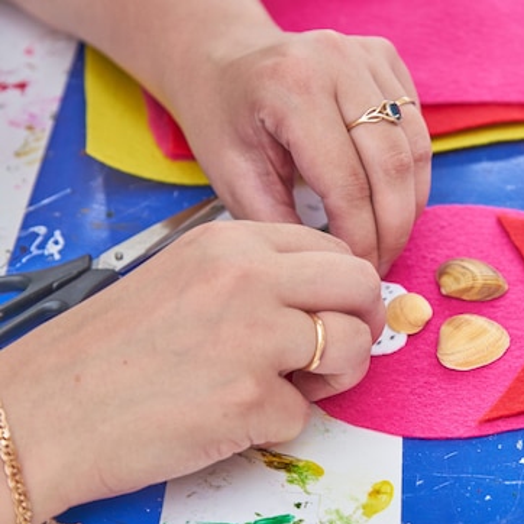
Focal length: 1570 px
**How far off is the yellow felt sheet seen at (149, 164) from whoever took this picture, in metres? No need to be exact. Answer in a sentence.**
Measured from the camera, the yellow felt sheet seen at (149, 164) is 0.52 metres away.

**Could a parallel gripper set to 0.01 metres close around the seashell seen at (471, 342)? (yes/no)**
No.

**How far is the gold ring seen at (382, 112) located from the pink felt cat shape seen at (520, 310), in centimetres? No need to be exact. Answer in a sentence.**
The distance of the gold ring seen at (382, 112) from the pink felt cat shape seen at (520, 310) is about 7 centimetres.

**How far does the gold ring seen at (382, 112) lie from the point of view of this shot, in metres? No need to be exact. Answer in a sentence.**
Looking through the camera, the gold ring seen at (382, 112) is about 0.46 metres away.

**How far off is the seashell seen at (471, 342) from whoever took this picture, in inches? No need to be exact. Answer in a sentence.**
From the lens, the seashell seen at (471, 342) is about 18 inches away.

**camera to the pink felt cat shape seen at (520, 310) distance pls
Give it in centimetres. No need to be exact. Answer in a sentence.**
From where the picture was taken, the pink felt cat shape seen at (520, 310) is about 46 centimetres away.

